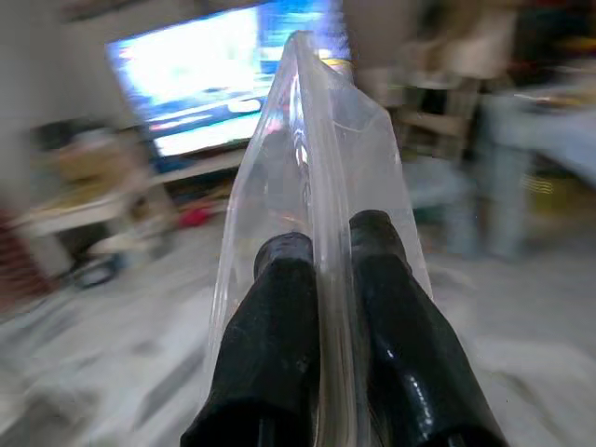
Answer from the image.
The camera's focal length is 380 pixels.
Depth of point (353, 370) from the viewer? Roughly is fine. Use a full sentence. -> From the lens, point (353, 370) is about 3in away.
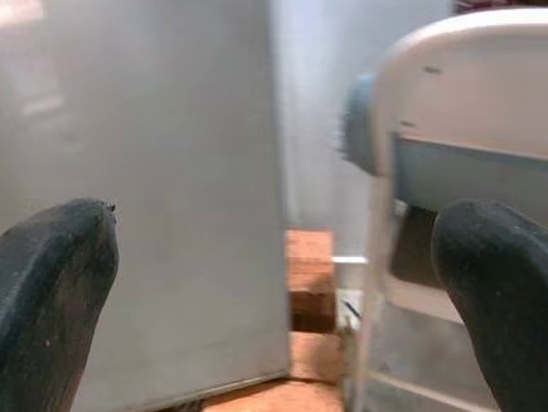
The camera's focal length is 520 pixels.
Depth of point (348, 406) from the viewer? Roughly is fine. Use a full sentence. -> From the lens, point (348, 406) is about 33in away.
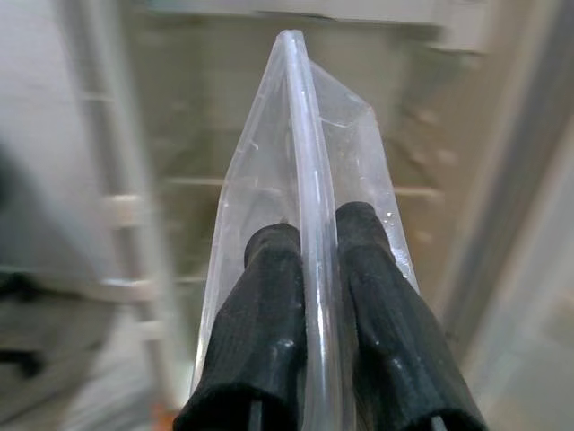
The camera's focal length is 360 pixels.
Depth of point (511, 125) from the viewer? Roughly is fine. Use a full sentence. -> From the lens, point (511, 125) is about 16in away.
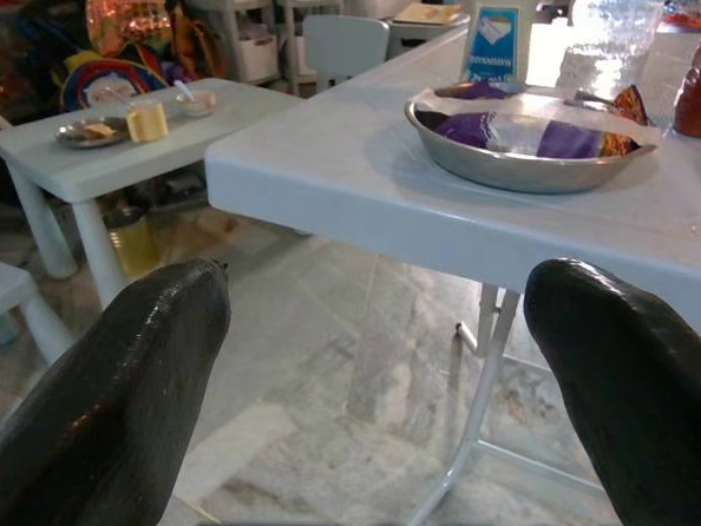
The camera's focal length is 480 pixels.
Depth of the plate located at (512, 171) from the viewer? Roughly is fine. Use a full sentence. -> From the lens, the plate located at (512, 171) is about 11in away.
